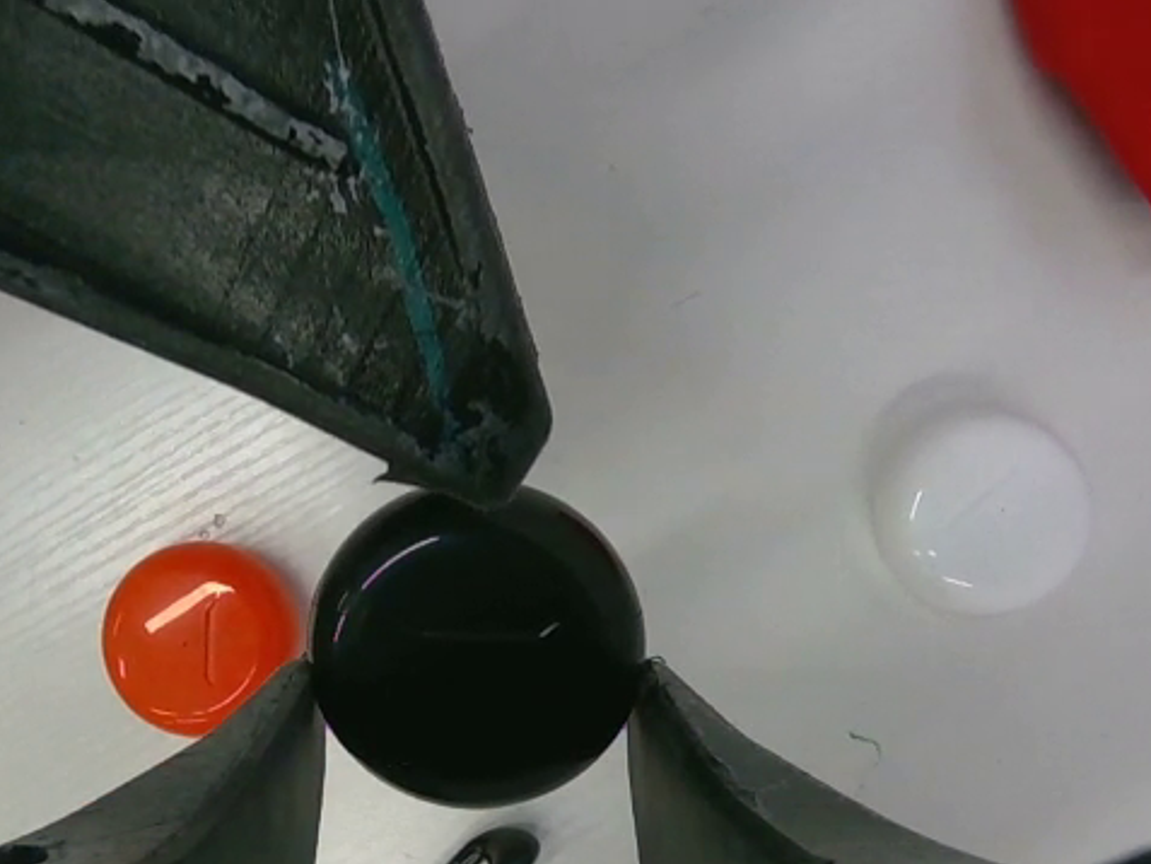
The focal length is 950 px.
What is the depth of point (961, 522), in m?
0.219
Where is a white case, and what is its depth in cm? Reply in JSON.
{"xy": [976, 510], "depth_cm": 21.8}
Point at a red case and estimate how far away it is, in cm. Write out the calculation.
Position in the image: (199, 635)
Edges: (118, 696), (270, 562)
Apparent size = √((270 - 118)² + (696 - 562)²) = 203 px
Real size ≈ 5.0 cm
Depth = focal length × real size / apparent size = 950 × 5.0 / 203 = 23.4 cm
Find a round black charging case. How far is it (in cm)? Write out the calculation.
Position in the image: (476, 643)
Edges: (312, 657), (640, 643)
Apparent size = √((640 - 312)² + (657 - 643)²) = 328 px
Real size ≈ 4.6 cm
Depth = focal length × real size / apparent size = 950 × 4.6 / 328 = 13.3 cm
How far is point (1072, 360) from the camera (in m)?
0.236
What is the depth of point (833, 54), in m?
0.236
